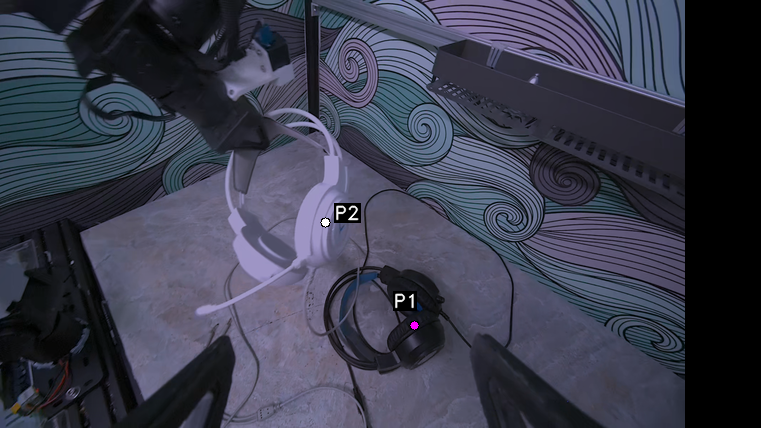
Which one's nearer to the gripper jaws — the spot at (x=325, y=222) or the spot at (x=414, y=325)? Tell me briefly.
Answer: the spot at (x=325, y=222)
